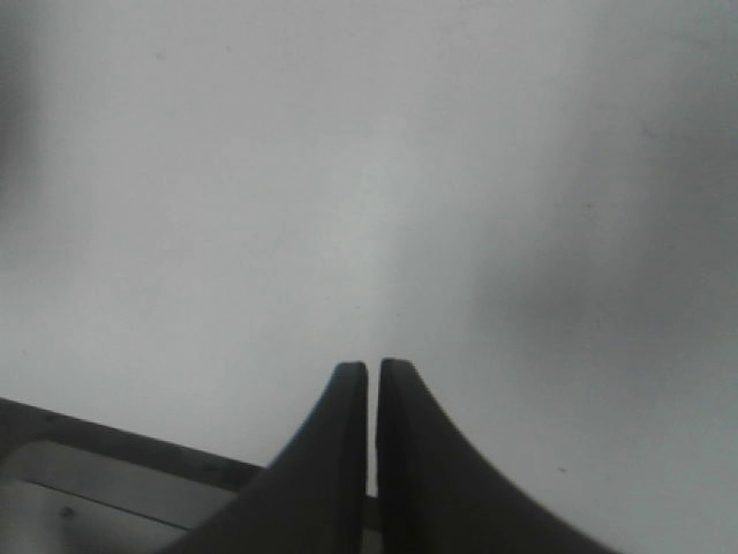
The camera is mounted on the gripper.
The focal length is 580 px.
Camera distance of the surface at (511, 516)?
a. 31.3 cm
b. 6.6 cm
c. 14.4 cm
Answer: b
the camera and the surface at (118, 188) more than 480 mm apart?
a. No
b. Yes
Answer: a
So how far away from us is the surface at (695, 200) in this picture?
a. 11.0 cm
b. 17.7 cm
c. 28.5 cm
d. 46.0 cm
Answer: b
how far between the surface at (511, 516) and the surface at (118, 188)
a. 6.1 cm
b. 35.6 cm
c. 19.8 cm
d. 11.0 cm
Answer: c
